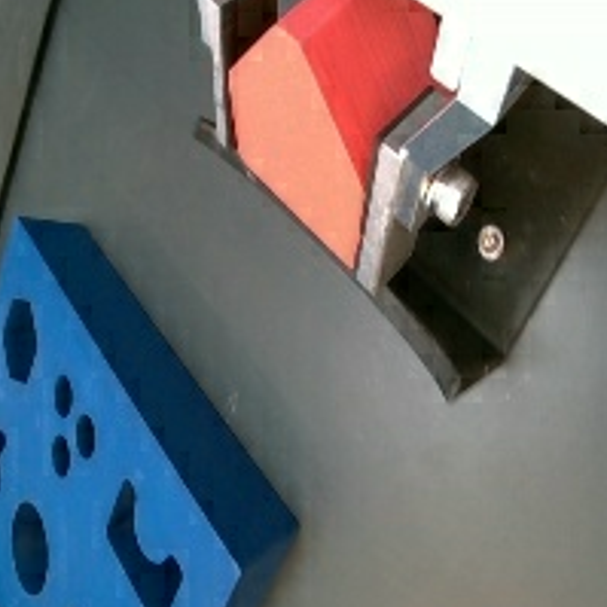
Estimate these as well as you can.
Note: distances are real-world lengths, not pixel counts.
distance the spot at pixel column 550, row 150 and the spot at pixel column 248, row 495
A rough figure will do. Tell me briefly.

I get 176 mm.

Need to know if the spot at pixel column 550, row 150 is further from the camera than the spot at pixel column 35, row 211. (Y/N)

N

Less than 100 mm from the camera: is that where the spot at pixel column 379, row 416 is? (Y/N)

N

